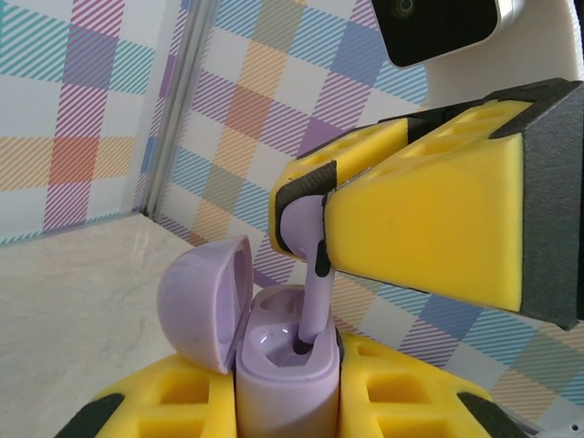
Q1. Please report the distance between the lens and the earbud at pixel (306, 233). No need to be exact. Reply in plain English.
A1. From the lens, the earbud at pixel (306, 233) is about 81 mm away.

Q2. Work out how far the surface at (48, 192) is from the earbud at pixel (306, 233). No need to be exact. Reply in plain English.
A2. A string stretched from the surface at (48, 192) to the earbud at pixel (306, 233) would measure 684 mm.

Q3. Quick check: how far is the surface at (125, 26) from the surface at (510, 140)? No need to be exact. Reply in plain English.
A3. The real-world distance between the surface at (125, 26) and the surface at (510, 140) is approximately 701 mm.

